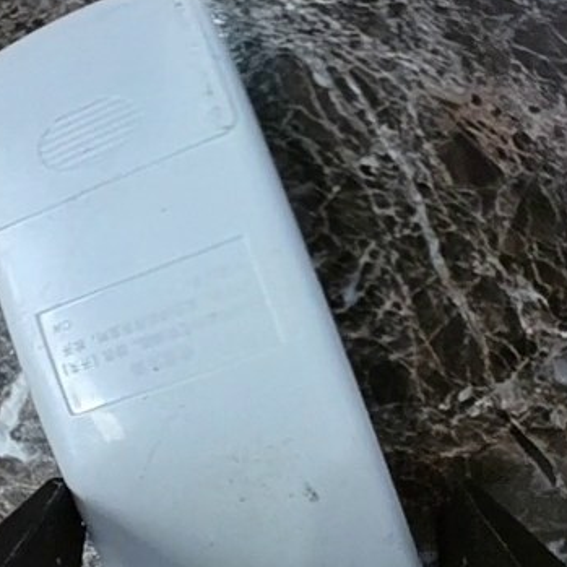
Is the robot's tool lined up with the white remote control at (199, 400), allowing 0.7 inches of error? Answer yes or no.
No
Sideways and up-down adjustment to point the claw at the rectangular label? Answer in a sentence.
To aim the arm at the rectangular label, jog it 0.7 inches left and 1.4 inches up.
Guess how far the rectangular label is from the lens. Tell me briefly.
The depth of the rectangular label is 3.3 inches.
